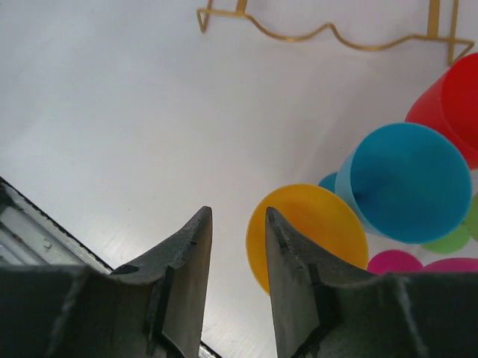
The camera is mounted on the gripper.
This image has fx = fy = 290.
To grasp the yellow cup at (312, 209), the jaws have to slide right.
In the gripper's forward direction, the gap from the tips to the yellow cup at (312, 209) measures 3.2 centimeters.
